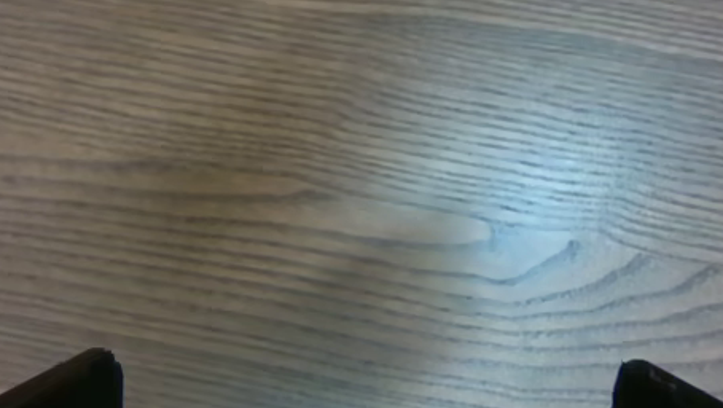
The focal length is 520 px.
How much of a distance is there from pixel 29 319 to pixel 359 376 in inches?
6.11

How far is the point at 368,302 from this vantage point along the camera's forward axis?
233 mm

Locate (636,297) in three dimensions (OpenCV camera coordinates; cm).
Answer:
(12.2, 4.1, 22.7)

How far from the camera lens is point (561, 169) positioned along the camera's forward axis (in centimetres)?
22.8

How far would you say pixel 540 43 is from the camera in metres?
0.227

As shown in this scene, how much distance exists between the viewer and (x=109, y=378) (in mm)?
94

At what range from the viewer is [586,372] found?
229 mm

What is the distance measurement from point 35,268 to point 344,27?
0.592 ft

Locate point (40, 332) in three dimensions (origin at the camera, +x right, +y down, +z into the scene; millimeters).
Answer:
(-149, 59, 241)

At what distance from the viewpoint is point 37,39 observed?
0.783 ft

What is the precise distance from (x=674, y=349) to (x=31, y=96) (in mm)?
314

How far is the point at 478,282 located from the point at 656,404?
0.149 meters

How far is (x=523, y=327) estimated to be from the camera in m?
0.230

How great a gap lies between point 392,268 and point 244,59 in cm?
11.5

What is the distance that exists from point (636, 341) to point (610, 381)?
0.021 meters

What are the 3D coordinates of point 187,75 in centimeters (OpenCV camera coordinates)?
(-7.9, -5.8, 23.5)

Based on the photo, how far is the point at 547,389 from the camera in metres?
0.230

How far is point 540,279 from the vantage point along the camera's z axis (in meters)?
0.229
